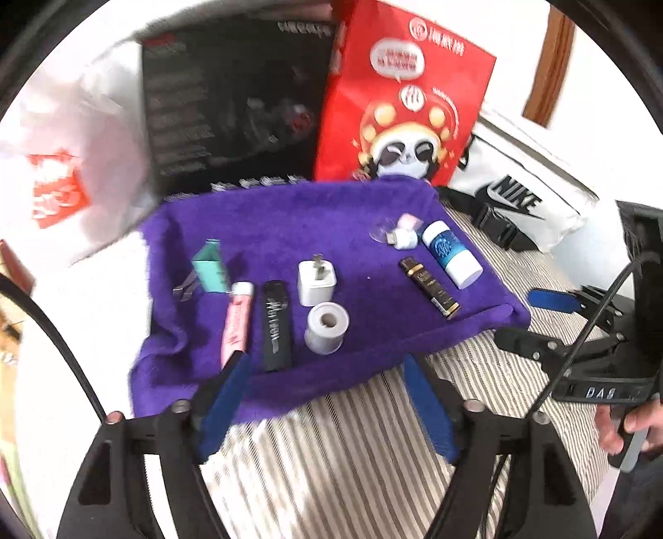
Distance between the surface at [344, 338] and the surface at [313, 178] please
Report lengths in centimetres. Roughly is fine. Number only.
22
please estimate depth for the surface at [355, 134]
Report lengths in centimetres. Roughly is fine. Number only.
27
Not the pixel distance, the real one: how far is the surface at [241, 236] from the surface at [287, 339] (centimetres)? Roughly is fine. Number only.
13
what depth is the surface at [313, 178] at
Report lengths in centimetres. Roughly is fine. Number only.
32
